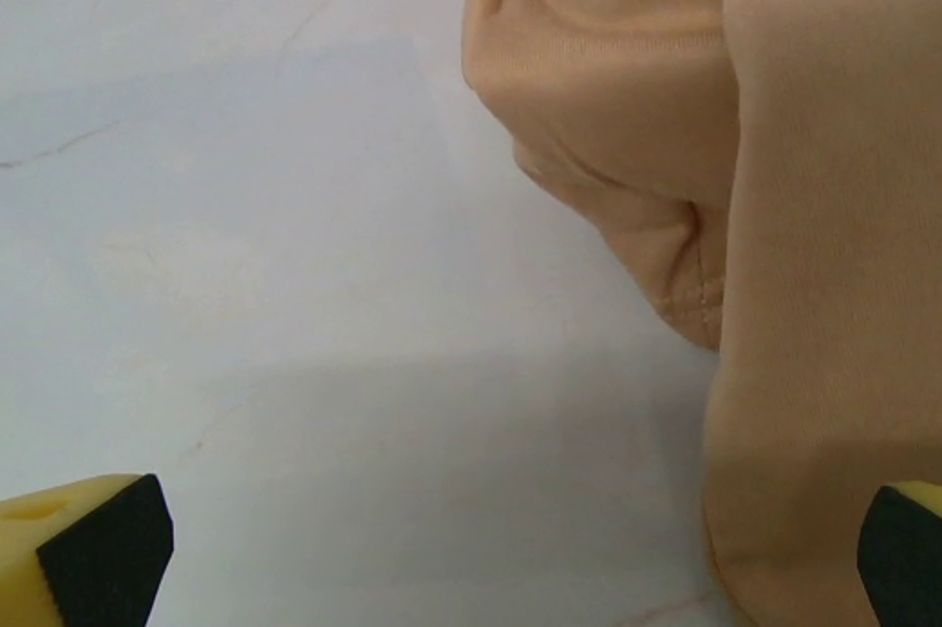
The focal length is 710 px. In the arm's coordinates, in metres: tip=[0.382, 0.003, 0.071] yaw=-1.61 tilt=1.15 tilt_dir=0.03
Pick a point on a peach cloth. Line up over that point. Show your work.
Peach cloth: pixel (796, 190)
Going straight down, the gripper lands at: (557, 617)
Offset right in the picture ≈ 0.038 m
Offset up in the picture ≈ 0.029 m
Picture right, in the arm's axes = (cos(yaw), sin(yaw)) = (cos(-1.61), sin(-1.61)) = (-0.039, -0.999)
Picture up, in the arm's axes = (-sin(yaw), cos(yaw)) = (0.999, -0.039)
Move = offset right × picture right + offset up × picture up = 0.038 × (-0.039, -0.999) + 0.029 × (0.999, -0.039) = (0.027, -0.039) m
Goal = tip + move = (0.382, 0.003) + (0.027, -0.039) = (0.409, -0.036) m
Distance to move = √(0.027² + (-0.039)²) = 0.047 m
Lined up before the move (within 0.02 m)? 0.047 ≥ 0.02, so no
